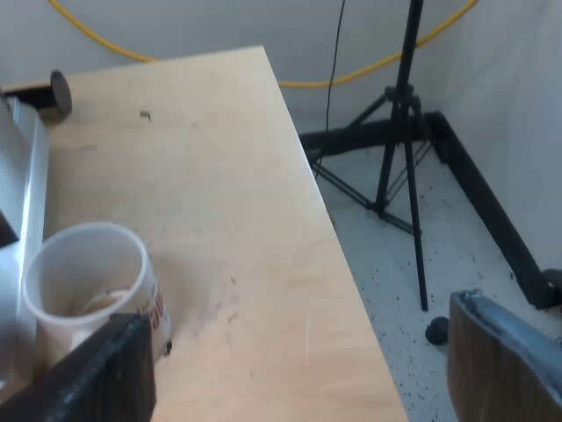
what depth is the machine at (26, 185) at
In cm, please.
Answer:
47 centimetres, roughly.
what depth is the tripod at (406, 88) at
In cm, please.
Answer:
111 centimetres, roughly.
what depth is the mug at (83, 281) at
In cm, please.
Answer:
42 centimetres, roughly.
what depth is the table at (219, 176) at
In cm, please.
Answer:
55 centimetres, roughly.
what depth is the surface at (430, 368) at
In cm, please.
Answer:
119 centimetres, roughly.
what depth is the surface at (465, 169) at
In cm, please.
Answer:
149 centimetres, roughly.
